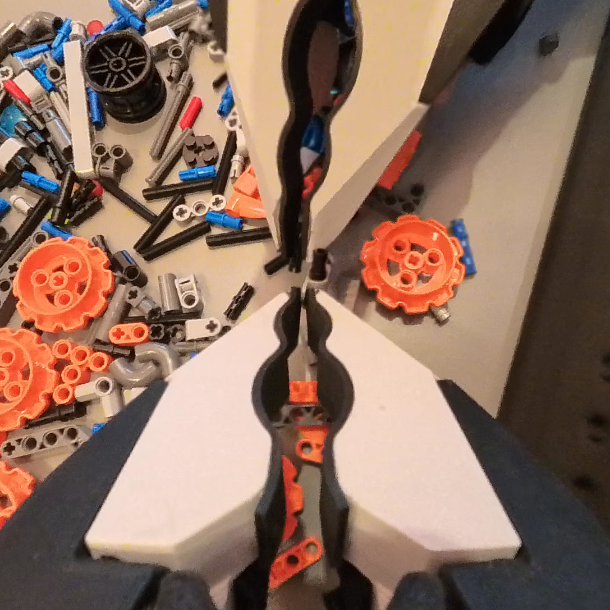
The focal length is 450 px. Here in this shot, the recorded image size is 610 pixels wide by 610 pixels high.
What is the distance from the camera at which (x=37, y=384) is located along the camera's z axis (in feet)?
0.560

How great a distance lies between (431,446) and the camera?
78 millimetres

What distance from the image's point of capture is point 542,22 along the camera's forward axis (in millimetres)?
221

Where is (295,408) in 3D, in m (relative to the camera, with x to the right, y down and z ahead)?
(-0.004, 0.040, 0.169)

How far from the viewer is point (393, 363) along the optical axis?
99 mm

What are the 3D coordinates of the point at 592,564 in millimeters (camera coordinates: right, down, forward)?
(39, 36, 59)

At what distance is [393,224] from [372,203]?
0.015m

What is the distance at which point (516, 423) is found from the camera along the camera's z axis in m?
0.160

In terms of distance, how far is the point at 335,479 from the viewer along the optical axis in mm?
72

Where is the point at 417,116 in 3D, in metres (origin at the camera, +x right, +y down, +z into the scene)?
(0.031, -0.051, 0.129)

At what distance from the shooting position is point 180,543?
0.061 m

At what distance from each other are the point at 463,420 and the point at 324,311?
0.048 m

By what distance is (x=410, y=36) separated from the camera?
120 mm

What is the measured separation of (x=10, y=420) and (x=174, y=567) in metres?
0.148

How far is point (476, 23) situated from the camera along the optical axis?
11.4cm
